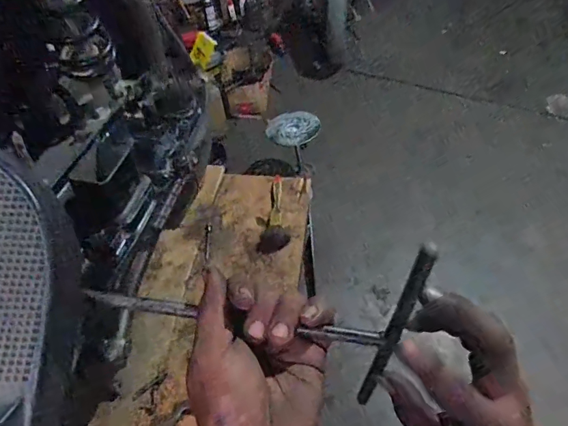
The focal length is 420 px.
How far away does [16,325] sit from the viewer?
220mm

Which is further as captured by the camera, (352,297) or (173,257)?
(352,297)

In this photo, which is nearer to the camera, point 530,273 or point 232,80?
point 530,273

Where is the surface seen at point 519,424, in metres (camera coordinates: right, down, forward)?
(0.145, 0.130, 0.260)

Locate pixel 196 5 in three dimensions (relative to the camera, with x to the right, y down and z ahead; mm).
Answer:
(-481, -1137, 2328)

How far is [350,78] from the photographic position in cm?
229.8

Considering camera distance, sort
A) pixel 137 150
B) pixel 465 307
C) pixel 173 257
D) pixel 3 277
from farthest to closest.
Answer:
pixel 173 257, pixel 137 150, pixel 465 307, pixel 3 277

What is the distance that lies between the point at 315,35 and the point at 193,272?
1.829m

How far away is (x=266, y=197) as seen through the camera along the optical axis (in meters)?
0.814

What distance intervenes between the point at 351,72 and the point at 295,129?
847mm

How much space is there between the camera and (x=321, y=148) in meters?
2.489

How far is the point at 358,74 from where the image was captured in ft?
7.445

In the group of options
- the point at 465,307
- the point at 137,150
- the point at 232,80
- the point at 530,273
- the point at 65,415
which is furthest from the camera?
the point at 232,80

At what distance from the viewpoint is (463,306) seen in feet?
0.861

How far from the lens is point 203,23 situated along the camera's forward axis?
7.773 feet

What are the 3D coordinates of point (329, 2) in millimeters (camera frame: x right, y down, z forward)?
(207, -962, 1938)

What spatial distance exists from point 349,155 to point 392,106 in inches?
14.26

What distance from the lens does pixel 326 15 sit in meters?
1.990

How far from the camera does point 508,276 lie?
59.65 inches

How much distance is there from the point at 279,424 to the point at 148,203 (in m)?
0.250

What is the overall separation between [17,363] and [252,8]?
8.423 ft

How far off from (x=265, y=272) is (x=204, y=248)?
0.403 feet

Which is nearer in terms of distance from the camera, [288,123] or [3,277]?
[3,277]
